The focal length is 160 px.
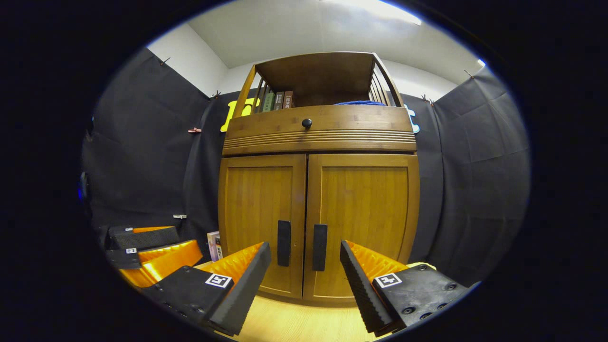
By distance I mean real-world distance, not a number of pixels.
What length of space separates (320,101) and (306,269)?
35.37 inches

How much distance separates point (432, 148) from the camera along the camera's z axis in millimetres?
810

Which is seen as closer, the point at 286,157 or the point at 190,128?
the point at 286,157

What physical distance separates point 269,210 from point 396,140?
0.367m

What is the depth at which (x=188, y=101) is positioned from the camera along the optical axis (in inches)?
28.73

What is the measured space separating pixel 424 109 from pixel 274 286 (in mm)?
1580

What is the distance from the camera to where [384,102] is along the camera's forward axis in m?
0.510

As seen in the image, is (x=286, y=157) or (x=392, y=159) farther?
(x=286, y=157)

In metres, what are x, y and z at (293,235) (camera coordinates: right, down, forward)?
(-0.028, 0.167, 0.344)

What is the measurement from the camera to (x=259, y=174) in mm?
379

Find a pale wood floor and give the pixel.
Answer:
(295,323)

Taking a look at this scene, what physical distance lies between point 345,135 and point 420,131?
0.940 m

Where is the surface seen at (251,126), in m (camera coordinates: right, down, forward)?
(-0.159, -0.163, 0.409)

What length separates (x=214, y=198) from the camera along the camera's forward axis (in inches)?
33.72

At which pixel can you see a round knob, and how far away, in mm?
(307, 123), 352 mm

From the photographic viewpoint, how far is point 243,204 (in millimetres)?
379

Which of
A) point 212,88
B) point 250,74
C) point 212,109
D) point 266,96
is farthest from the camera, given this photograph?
point 212,88

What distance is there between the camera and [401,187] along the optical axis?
296 millimetres

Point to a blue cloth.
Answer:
(358, 102)

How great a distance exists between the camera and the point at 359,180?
0.322 metres
